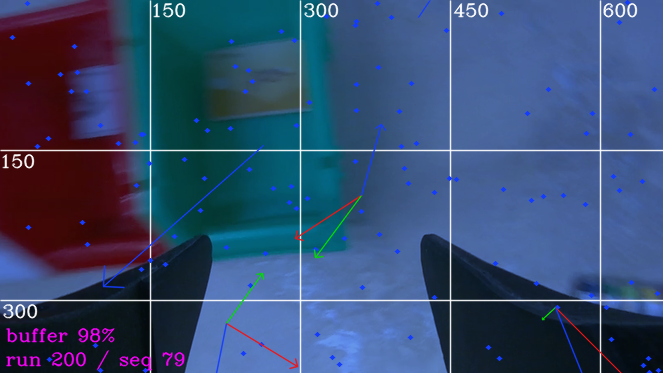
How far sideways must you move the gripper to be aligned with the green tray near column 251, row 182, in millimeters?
53 mm left.
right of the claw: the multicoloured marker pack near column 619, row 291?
Yes.
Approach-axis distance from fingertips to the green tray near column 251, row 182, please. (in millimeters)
~113 mm.
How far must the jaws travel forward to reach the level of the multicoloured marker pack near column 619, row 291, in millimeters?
~23 mm.
